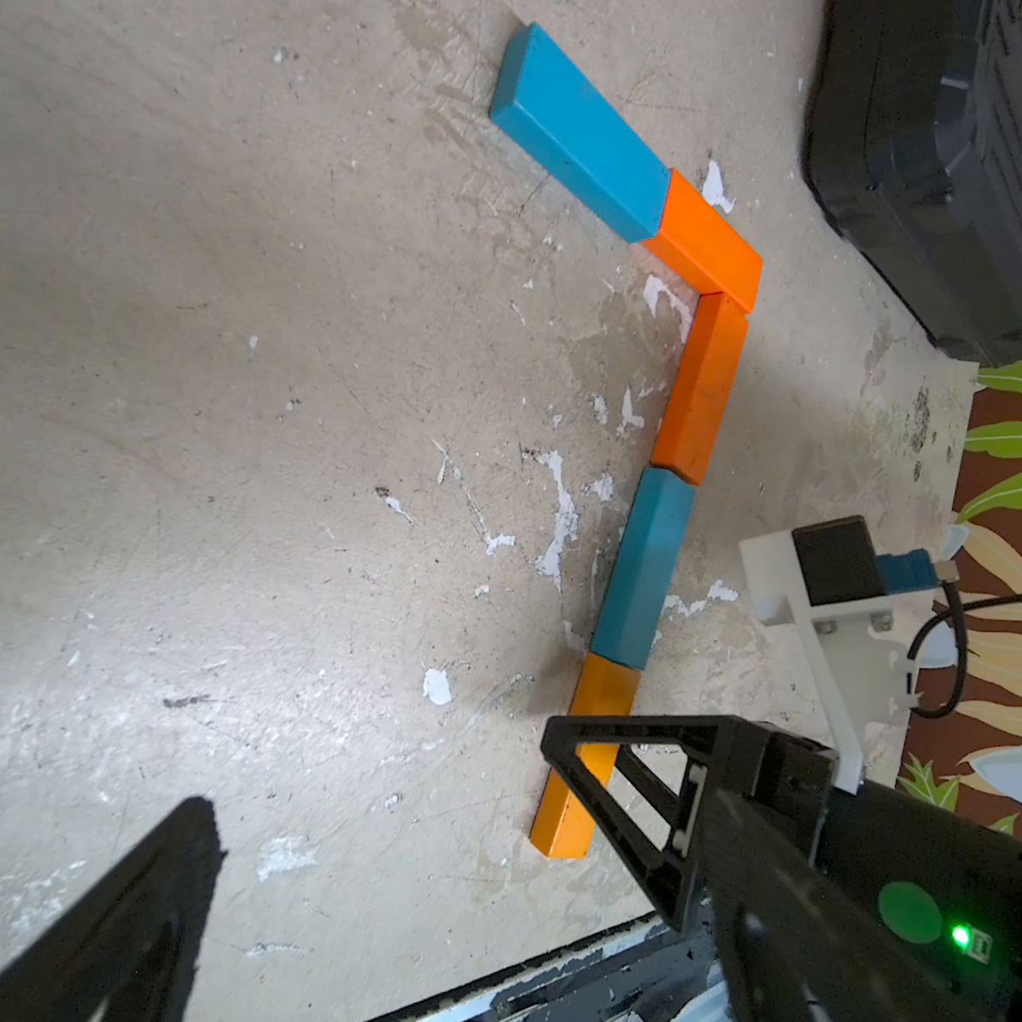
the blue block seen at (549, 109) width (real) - 35 mm
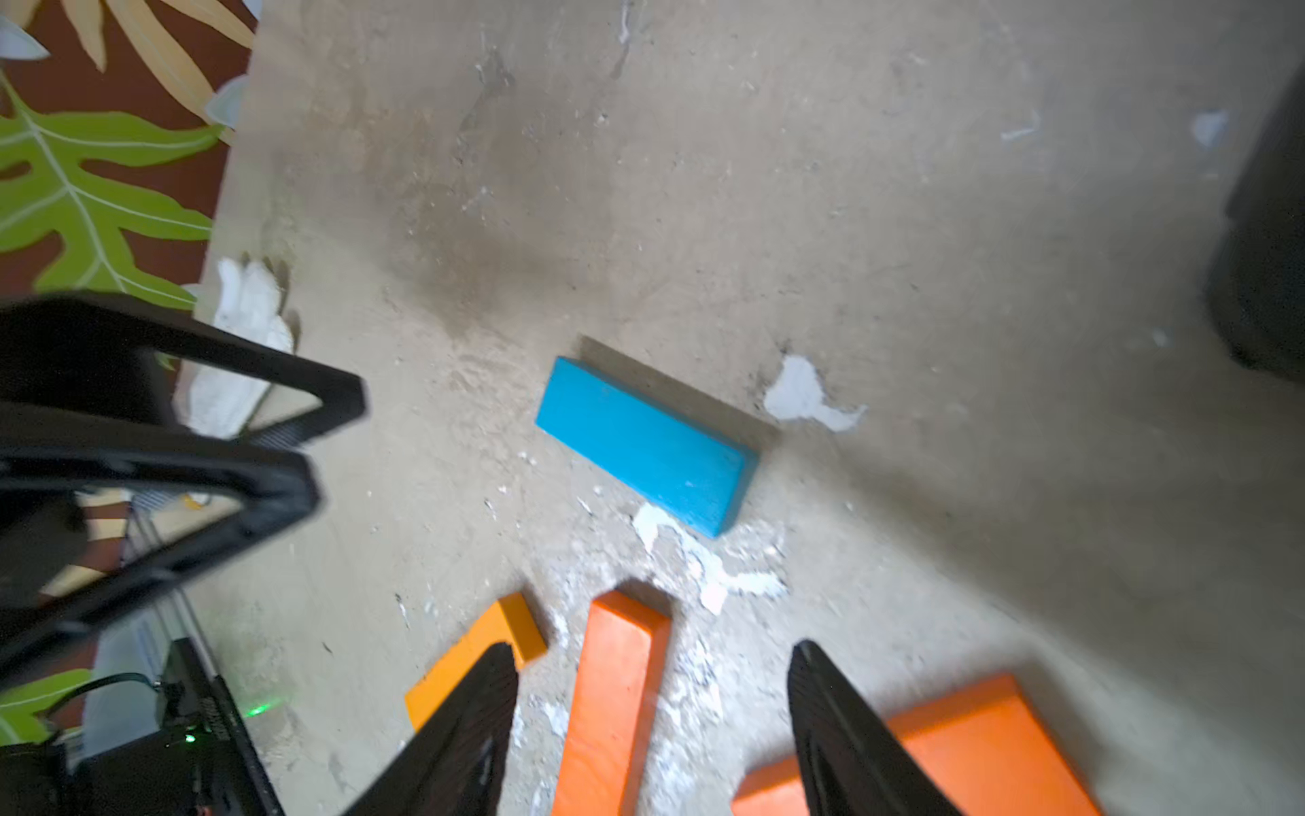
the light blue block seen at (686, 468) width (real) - 30 mm
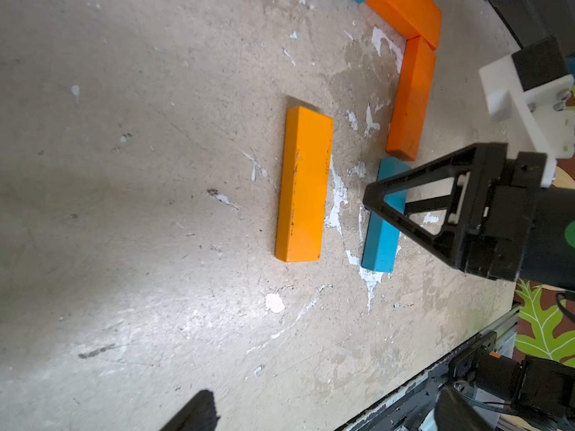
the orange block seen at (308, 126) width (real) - 30 mm
